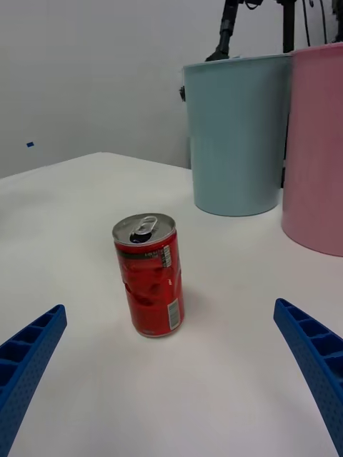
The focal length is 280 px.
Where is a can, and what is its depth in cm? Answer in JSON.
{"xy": [149, 275], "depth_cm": 22.2}
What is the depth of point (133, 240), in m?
0.219
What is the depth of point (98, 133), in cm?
151.4
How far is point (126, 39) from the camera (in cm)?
146.5
